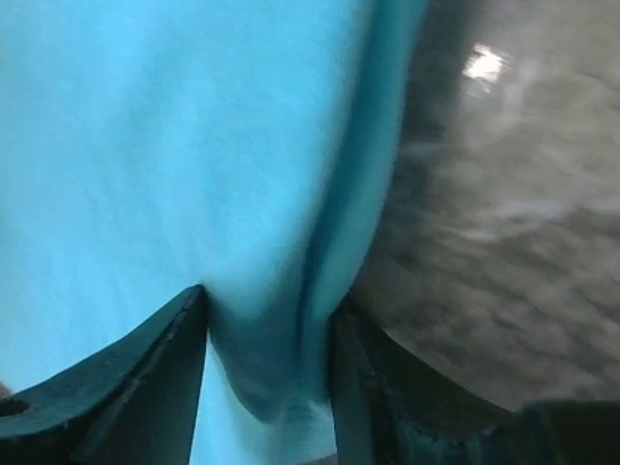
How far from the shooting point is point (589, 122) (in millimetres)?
98

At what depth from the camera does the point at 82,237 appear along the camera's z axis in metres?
0.172

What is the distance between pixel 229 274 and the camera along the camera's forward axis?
0.133 m

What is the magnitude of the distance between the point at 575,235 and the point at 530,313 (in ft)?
0.066

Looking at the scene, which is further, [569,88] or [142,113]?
[142,113]

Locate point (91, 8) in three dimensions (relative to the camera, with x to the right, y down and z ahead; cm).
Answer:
(-4.9, -5.1, 13.1)

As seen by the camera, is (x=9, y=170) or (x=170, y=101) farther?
(x=9, y=170)

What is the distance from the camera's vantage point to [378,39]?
100 mm

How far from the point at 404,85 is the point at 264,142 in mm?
28

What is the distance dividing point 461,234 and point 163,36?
0.239 feet

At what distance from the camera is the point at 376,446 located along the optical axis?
2.79 inches

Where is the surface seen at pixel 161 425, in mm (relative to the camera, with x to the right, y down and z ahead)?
(-25, 33, 100)

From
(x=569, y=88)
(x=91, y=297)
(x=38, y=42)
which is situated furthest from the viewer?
(x=91, y=297)

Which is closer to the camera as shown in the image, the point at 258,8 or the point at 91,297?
the point at 258,8

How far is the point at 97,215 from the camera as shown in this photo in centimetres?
16.4

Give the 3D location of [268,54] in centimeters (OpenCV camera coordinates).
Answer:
(-0.8, -3.2, 10.6)

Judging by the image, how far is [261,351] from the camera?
0.136 metres

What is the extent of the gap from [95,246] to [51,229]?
22mm

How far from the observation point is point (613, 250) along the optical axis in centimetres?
10.5

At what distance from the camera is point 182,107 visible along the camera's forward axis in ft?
0.408

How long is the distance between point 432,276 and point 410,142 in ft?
0.099

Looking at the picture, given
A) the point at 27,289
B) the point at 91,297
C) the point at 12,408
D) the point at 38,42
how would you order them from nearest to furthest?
the point at 12,408, the point at 38,42, the point at 91,297, the point at 27,289
